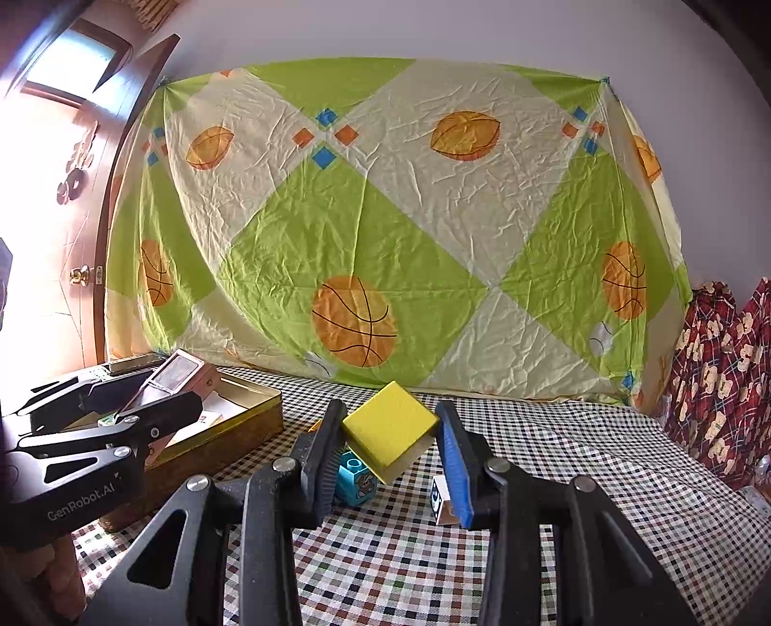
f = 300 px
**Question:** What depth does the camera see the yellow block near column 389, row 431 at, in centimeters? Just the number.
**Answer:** 10.2

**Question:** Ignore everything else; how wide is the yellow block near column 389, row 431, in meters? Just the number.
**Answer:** 0.031

